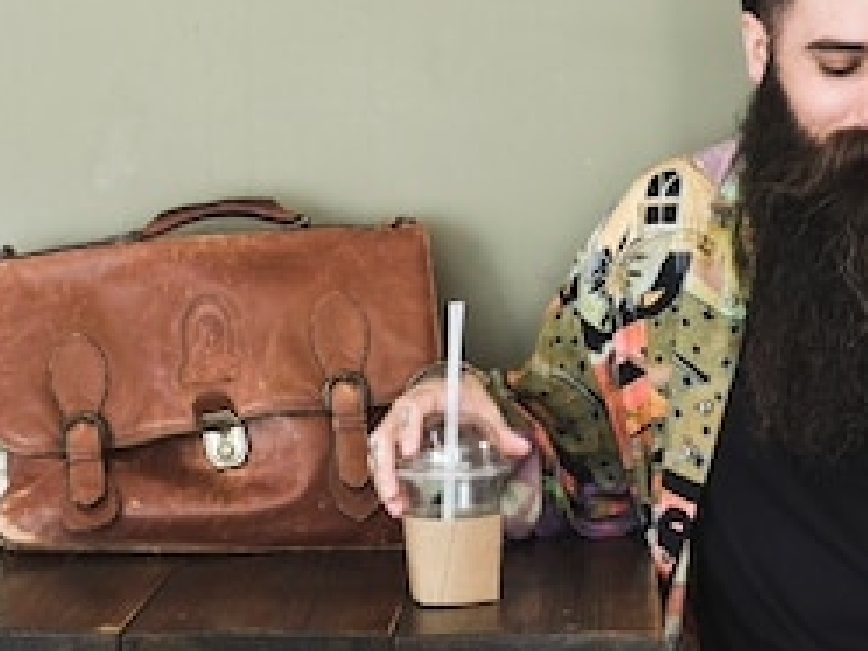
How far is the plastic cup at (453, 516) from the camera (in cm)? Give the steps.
Endpoints: (442, 425), (442, 609)
Real size ≈ 15.4 cm
Size in the image = 609 - 425 = 184 px
Focal length ≈ 2200 px
Depth = focal length × real size / size in the image = 2200 × 15.4 / 184 = 184.1 cm
